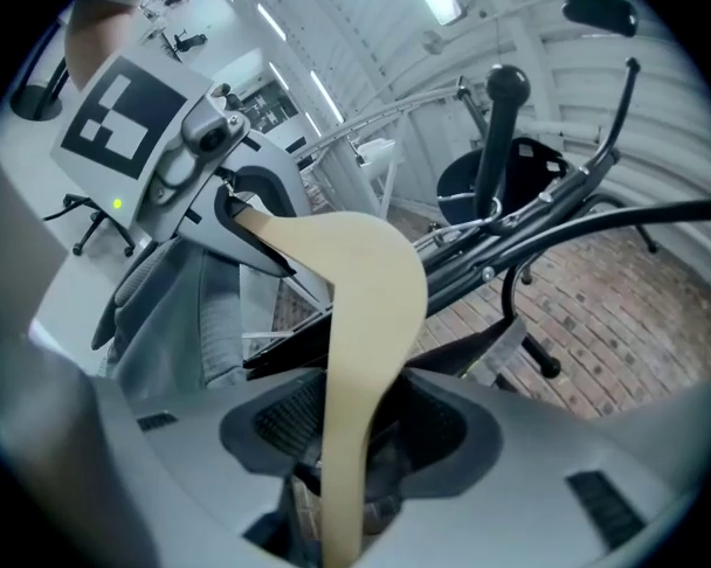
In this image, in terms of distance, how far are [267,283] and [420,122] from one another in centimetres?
139.2

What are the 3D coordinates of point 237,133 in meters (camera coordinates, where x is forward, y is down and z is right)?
(0.093, -0.112, -0.090)

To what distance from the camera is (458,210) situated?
0.232m

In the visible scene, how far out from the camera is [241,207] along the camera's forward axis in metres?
0.130

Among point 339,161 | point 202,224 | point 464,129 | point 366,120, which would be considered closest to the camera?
point 202,224

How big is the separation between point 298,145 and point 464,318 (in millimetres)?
3402

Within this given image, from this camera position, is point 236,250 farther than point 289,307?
No

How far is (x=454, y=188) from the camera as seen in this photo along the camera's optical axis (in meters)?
0.216

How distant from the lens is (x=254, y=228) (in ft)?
0.403

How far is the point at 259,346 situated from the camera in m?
0.927

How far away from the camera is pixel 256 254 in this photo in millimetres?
127

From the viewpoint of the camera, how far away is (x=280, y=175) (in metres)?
0.114

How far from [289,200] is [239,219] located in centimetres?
4.7

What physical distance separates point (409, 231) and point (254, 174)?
3.868 feet

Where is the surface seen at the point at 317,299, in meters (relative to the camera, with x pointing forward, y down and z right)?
(0.817, 0.074, -0.178)

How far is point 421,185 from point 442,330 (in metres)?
0.910

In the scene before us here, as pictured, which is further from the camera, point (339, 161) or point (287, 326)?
point (287, 326)

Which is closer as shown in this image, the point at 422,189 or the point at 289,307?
the point at 422,189

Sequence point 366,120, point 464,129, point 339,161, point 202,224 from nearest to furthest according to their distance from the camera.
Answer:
point 202,224
point 366,120
point 339,161
point 464,129

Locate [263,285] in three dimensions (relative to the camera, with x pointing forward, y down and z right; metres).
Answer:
(1.212, 0.016, -0.671)

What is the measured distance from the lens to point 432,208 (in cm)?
105.6

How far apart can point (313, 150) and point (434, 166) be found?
0.657 m

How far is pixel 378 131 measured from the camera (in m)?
0.911
